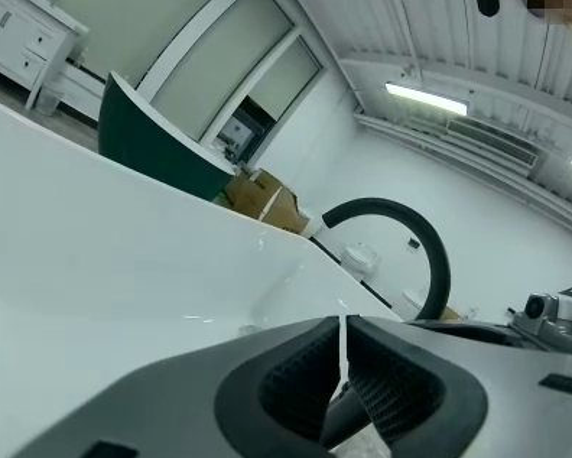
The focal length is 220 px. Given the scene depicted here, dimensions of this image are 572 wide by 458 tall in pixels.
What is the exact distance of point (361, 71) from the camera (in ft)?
9.12

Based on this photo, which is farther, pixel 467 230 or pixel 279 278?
pixel 467 230

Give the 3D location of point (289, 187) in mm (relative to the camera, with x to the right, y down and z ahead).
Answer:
(51, -738, 3844)

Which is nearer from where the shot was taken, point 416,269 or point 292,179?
point 416,269

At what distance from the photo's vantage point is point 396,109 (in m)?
3.10

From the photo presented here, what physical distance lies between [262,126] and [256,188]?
4.408 feet

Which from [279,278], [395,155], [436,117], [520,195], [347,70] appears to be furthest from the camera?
[395,155]

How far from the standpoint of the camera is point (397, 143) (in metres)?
3.36

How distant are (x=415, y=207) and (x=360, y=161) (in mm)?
1411

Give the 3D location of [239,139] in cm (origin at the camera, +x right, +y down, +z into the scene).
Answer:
(-77.0, -137.3, 329.7)

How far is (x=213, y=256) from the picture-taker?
843 mm

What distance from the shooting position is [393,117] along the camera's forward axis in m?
3.33

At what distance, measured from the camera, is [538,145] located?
123.9 cm

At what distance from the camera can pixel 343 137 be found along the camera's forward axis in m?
3.88

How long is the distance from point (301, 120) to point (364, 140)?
1417mm

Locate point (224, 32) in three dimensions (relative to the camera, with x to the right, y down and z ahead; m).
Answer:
(-0.887, -2.324, 2.101)

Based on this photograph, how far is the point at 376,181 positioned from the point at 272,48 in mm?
2671

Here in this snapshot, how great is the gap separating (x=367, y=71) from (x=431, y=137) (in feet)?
4.76

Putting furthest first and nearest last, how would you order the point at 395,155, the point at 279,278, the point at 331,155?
the point at 331,155
the point at 395,155
the point at 279,278

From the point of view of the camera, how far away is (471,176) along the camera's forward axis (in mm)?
2418

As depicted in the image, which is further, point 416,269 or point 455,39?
point 416,269

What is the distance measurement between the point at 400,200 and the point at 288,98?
96.04 inches

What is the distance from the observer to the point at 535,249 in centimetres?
170.8
